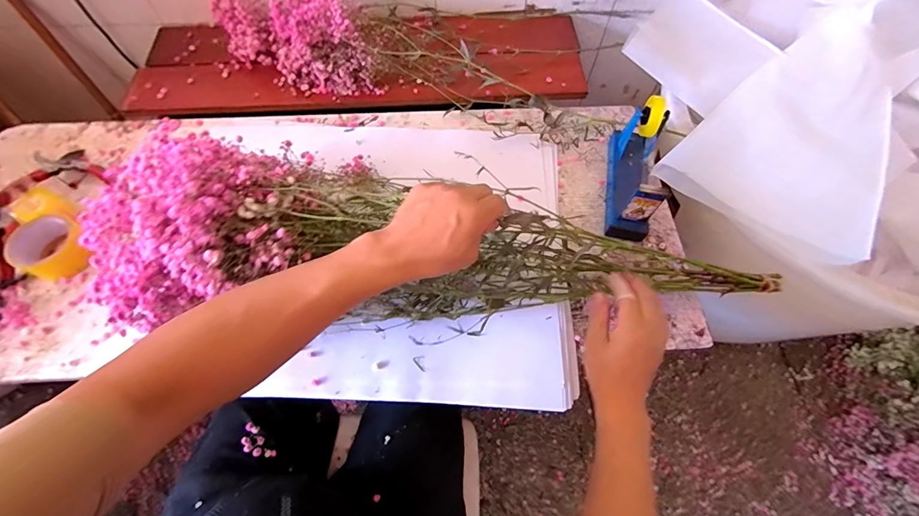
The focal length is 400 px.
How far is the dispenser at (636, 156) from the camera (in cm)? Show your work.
Edge pixels: (647, 99), (642, 239)
True size ≈ 22.2 cm
Apparent size = √((647 − 642)² + (239 − 99)²) = 140 px
Distance = focal length × true size ÷ apparent size = 400 × 22.2 ÷ 140 = 63.4 cm
